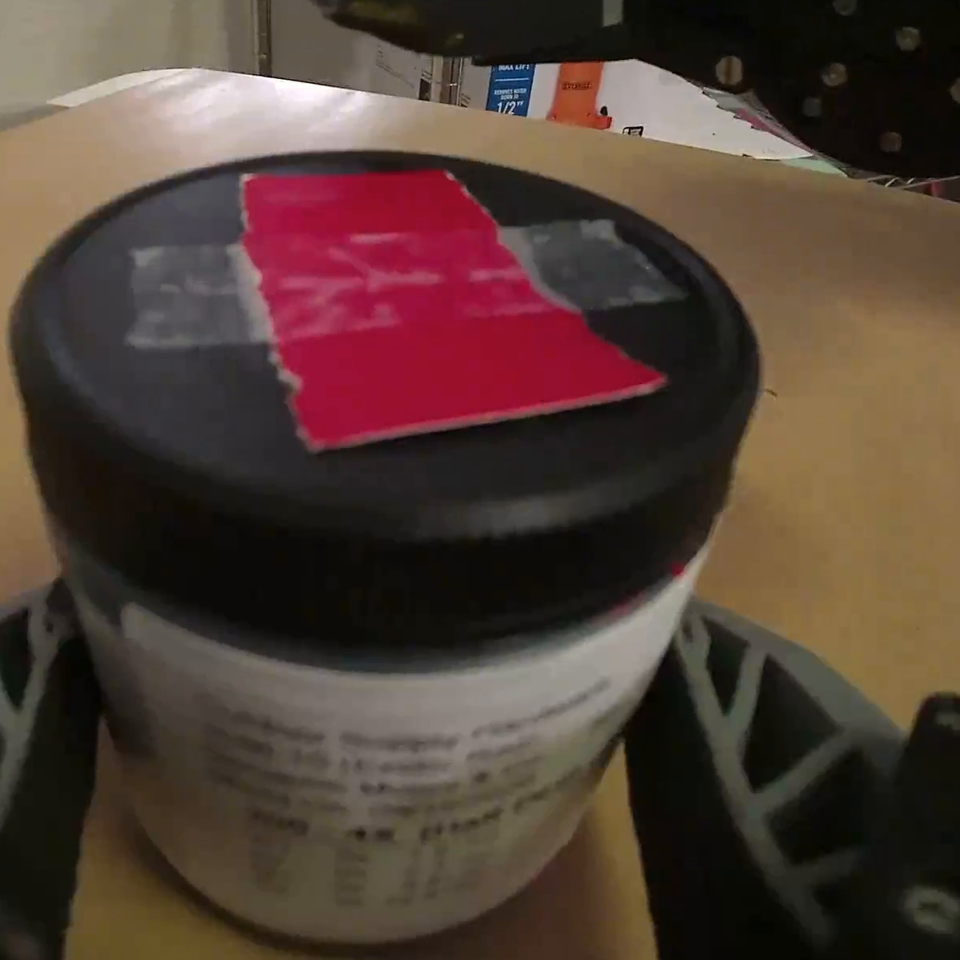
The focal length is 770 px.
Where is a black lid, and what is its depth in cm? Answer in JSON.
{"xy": [466, 535], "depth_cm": 5.5}
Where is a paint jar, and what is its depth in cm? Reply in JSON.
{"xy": [374, 661], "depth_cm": 6.2}
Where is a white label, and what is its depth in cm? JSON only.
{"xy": [339, 805], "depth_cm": 7.1}
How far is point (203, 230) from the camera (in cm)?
8.2
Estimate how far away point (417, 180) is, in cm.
9.4
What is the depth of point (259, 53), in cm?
93.9
